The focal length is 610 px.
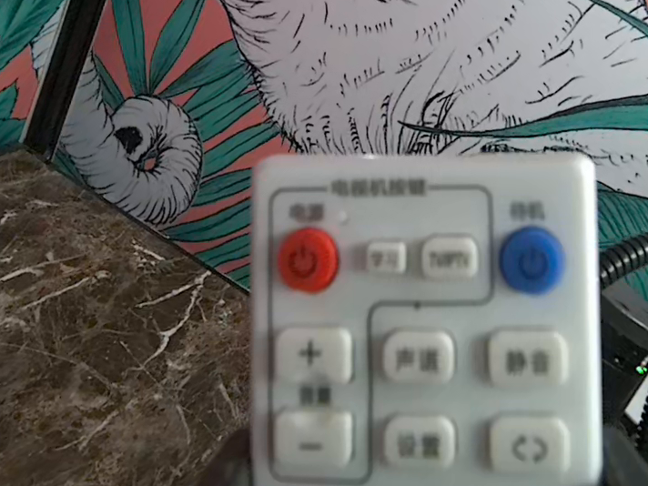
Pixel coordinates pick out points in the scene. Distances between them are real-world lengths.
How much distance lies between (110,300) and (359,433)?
0.682 meters

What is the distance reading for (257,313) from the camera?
0.094 metres

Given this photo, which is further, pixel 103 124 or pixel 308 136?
pixel 103 124

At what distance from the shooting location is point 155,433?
24.92 inches

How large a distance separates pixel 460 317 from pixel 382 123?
70.2 cm

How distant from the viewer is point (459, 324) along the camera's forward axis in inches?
3.43

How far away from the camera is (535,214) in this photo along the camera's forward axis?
8.4 cm

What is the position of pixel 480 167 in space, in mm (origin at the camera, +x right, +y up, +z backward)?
(22, 10, -85)

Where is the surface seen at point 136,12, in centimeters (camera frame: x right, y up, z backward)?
(-25.2, 29.7, -84.4)

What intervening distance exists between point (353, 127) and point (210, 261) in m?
0.288

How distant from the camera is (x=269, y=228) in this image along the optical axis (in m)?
0.093

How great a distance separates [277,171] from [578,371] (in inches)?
1.96

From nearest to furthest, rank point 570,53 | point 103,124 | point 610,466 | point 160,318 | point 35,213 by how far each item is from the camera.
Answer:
point 610,466 < point 570,53 < point 160,318 < point 35,213 < point 103,124

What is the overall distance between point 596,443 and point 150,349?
65.7cm

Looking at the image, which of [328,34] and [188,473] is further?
[328,34]

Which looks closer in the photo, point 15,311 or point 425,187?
point 425,187

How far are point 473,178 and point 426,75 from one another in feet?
2.217

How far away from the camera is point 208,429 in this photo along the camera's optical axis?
65.6 cm

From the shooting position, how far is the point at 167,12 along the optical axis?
0.827m

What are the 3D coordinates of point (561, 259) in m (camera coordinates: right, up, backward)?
(0.033, -0.002, -0.083)

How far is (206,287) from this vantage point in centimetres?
81.2

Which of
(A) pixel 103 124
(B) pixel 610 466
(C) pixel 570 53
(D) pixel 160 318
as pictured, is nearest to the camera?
(B) pixel 610 466

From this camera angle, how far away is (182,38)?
83.3cm
